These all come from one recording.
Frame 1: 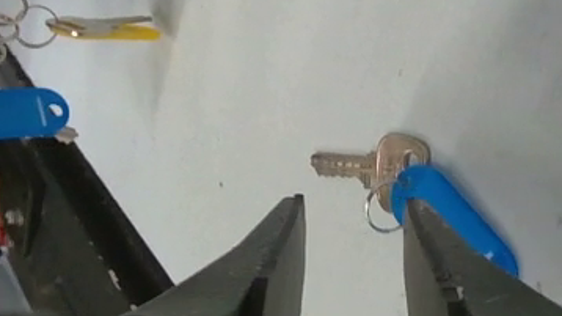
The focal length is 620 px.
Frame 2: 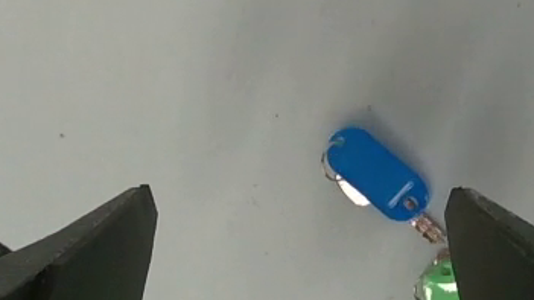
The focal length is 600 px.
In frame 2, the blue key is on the right.
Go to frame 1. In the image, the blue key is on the left.
